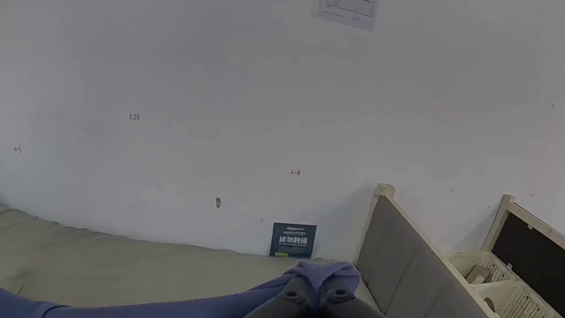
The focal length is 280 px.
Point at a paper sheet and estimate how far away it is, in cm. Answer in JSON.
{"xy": [346, 1], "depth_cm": 86.3}
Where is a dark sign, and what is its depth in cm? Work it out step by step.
Location: (293, 241)
Edge pixels: (271, 239), (314, 242)
Apparent span = √((314 − 271)² + (242 − 239)²) = 43 px
Real span ≈ 17.6 cm
Distance from the camera = focal length × real span / apparent span = 280 × 17.6 / 43 = 114.6 cm
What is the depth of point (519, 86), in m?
1.12
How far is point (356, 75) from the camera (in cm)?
95.5
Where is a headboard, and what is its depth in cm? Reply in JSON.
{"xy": [415, 288], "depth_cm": 67.9}
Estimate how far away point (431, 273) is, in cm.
64.0
